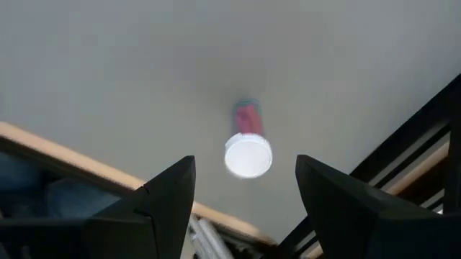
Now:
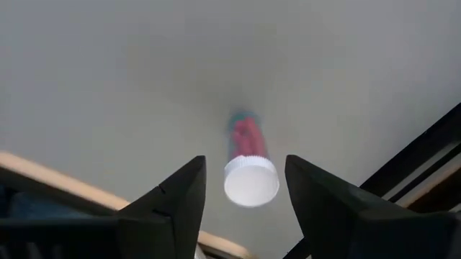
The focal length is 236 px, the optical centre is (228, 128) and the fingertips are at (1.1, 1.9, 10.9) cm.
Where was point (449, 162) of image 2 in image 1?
[437, 142]
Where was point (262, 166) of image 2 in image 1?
[257, 142]
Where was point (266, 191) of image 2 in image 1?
[263, 163]
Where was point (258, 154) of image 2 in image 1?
[255, 132]
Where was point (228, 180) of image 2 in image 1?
[228, 153]
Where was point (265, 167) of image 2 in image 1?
[260, 143]
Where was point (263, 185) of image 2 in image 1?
[261, 158]
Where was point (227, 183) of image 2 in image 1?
[227, 156]
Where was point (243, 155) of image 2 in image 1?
[240, 132]
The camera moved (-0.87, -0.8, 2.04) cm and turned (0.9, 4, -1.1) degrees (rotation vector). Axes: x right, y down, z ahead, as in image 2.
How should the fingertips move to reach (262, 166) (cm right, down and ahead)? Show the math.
Same point in image 1: (257, 142)
Lens distortion: small
Corrected for the turn = (257, 142) rotated by (-0.9, -4, 1.1) degrees = (240, 146)
Shift in x = 240 - 262 = -22 px
Pixels from centre = 240 - 228 = 12 px
Depth = (focal length · move right - pixels from centre · move ahead) / shift = (236 · (-0.87) - 12 · 2.04) / (-22) = (-205.32 - 24.48) / (-22) = -229.8 / (-22) = 10.4 cm
Right of the camera = (x - centre x) · depth / focal length = (262 - 228) · 10.4 / 236 = 1.5 cm
Down from the camera = (y - centre y) · depth / focal length = (166 - 128) · 10.4 / 236 = 1.7 cm
Offset = (right, down, depth) - fingertips = (1.5, 1.7, 10.4) - (1.1, 1.9, 10.9) = (0.4, -0.2, -0.5) cm
Would the fingertips close on that exact spot? yes
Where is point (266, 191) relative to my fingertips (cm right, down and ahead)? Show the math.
Same point in image 1: (263, 163)
Lens distortion: small
Corrected for the turn = (263, 163) rotated by (-0.9, -4, 1.1) degrees = (246, 167)
Shift in y = 167 - 191 = -24 px
Pixels from centre = 167 - 128 = 39 px
Depth = (focal length · move down - pixels from centre · move ahead) / shift = (236 · (-0.8) - 39 · 2.04) / (-24) = (-188.8 - 79.56) / (-24) = -268.36 / (-24) = 11.2 cm
Right of the camera = (x - centre x) · depth / focal length = (266 - 228) · 11.2 / 236 = 1.8 cm
Down from the camera = (y - centre y) · depth / focal length = (191 - 128) · 11.2 / 236 = 3.0 cm
Offset = (right, down, depth) - fingertips = (1.8, 3.0, 11.2) - (1.1, 1.9, 10.9) = (0.7, 1.1, 0.3) cm
Would the fingertips close on that exact spot? maybe
